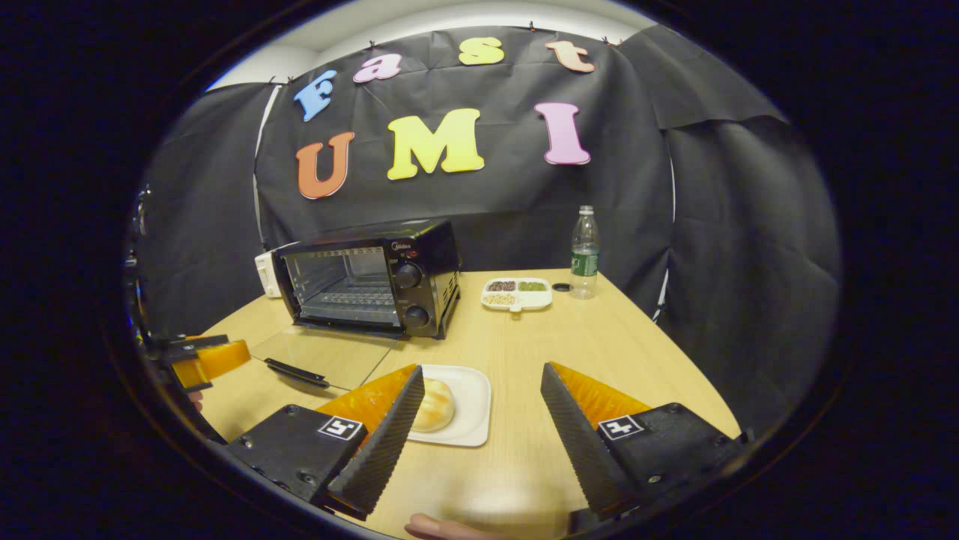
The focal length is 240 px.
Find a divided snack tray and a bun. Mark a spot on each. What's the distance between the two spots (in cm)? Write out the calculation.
Divided snack tray: at (516, 295), depth ≈ 53.8 cm
Bun: at (434, 406), depth ≈ 22.7 cm
Gap across the image ≈ 17.4 cm
Depth gap = 53.8 − 22.7 = 31.1 cm
Straight-line distance = √(gap across the image² + depth gap²) = √(17.4² + 31.1²) = 35.6 cm
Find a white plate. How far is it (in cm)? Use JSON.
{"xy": [468, 415], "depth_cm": 24.1}
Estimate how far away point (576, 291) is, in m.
0.509
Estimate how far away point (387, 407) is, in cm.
9.2
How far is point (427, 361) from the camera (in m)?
0.352
